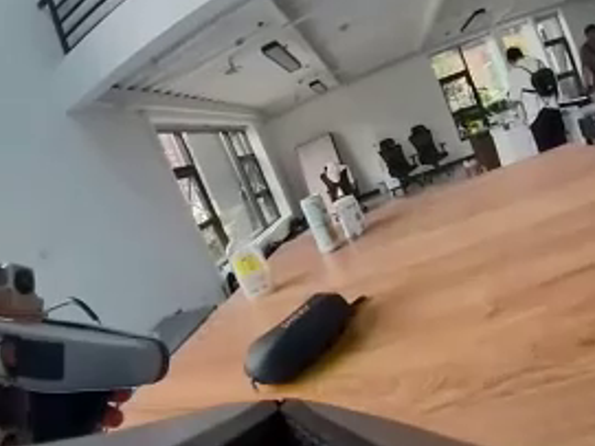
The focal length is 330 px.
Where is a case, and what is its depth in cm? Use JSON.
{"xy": [299, 335], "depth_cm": 37.8}
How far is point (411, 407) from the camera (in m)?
0.26
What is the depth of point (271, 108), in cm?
534.4
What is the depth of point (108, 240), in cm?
267.4
